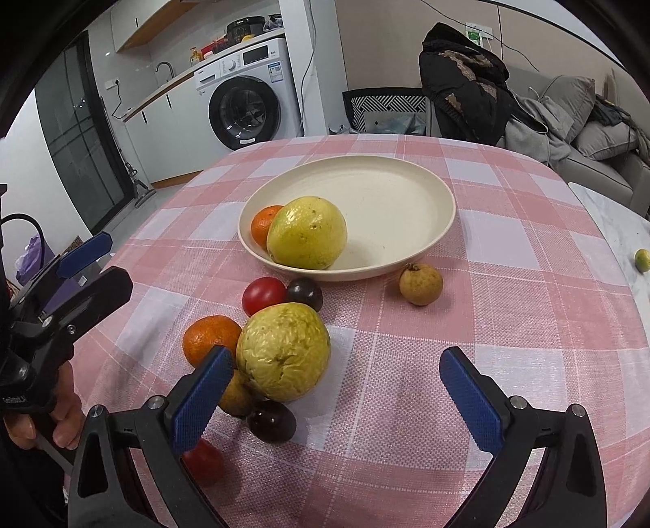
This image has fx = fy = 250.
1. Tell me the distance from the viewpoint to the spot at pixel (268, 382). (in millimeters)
102 millimeters
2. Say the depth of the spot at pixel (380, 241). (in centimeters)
20.3 centimeters
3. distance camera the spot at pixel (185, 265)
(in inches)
8.9 inches
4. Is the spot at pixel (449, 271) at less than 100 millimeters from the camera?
no
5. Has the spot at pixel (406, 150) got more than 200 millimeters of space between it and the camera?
yes
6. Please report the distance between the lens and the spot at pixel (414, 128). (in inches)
53.9 inches
